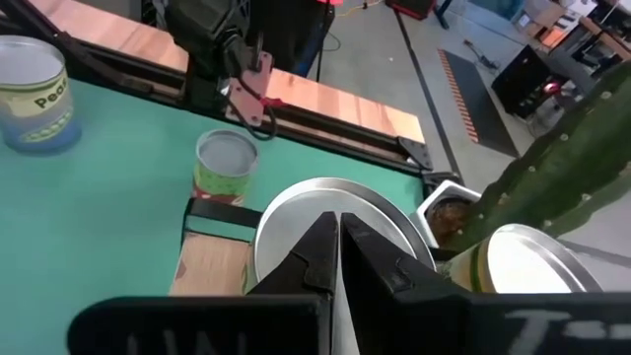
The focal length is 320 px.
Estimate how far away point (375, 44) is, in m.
2.825
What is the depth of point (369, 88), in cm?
232.6
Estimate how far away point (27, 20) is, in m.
0.342
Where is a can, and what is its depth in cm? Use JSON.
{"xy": [40, 128], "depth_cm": 31.3}
